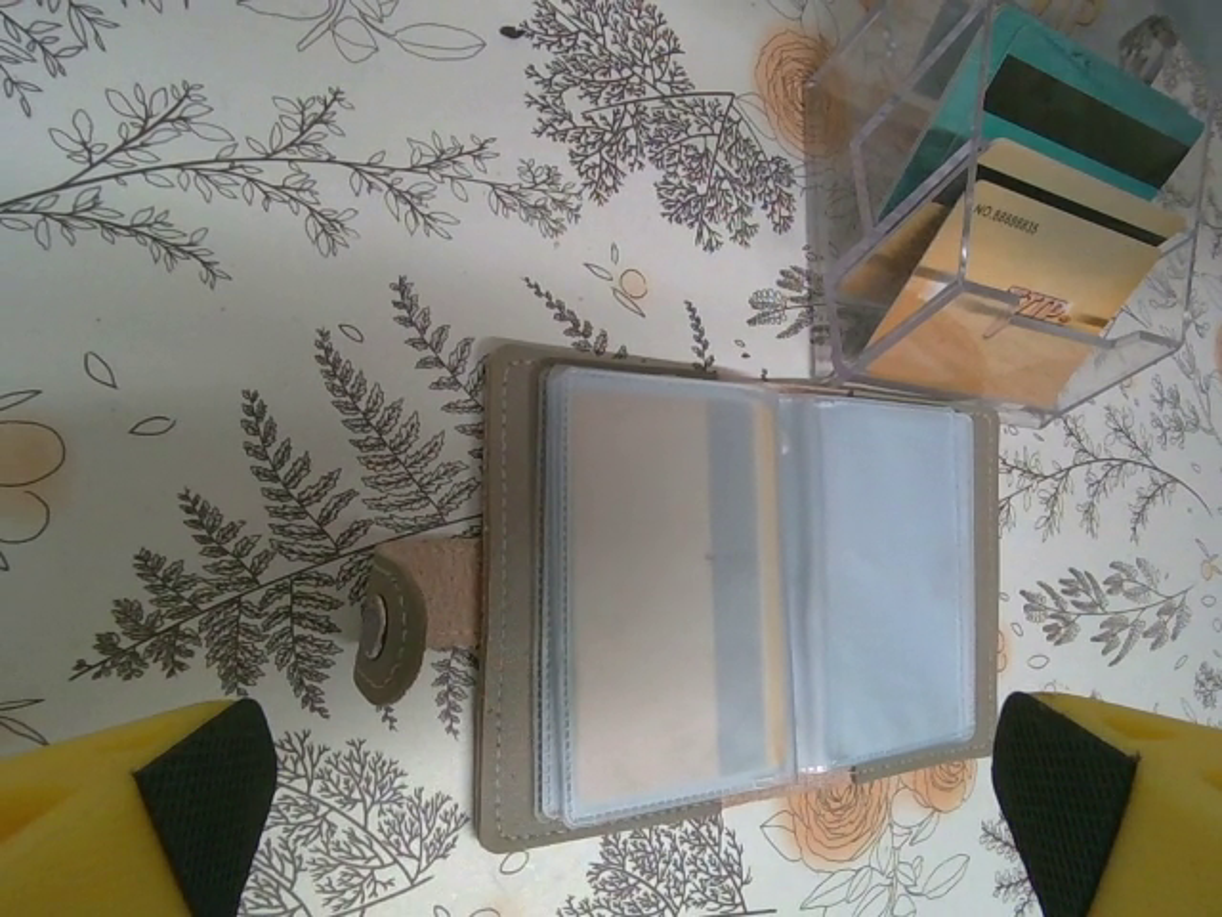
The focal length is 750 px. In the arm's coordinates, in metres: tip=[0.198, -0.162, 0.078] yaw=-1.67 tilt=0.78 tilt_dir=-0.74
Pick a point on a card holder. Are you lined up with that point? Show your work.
Card holder: at (745, 593)
Where the gripper would land if lowered straight down: (465, 673)
Error right in the image ≈ 0.064 m
Error up in the image ≈ 0.013 m
Image right, in the arm's axes = (cos(yaw), sin(yaw)) = (cos(-1.67), sin(-1.67)) = (-0.099, -0.995)
Image up, in the arm's axes = (-sin(yaw), cos(yaw)) = (0.995, -0.099)
Move = error right × image right + error up × image up = 0.064 × (-0.099, -0.995) + 0.013 × (0.995, -0.099) = (0.007, -0.065) m
Target = tip + move = (0.198, -0.162) + (0.007, -0.065) = (0.205, -0.227) m
Distance to move = √(0.007² + (-0.065)²) = 0.065 m
Lined up (within 0.02 m)? 0.065 ≥ 0.02, so no
